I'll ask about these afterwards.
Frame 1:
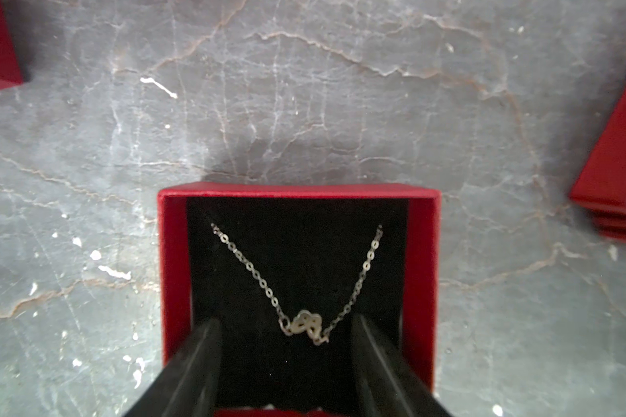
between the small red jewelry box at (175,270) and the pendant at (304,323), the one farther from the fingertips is the small red jewelry box.
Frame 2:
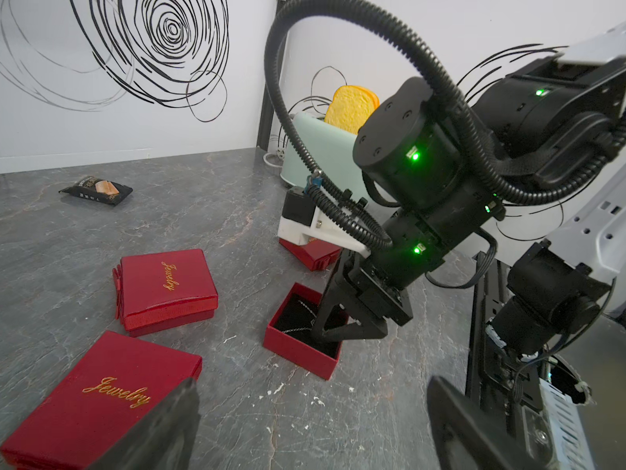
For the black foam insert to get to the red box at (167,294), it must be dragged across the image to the left.
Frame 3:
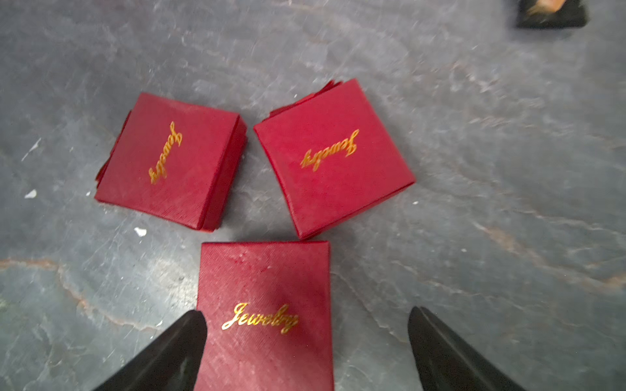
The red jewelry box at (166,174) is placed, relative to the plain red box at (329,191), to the left in this shot.
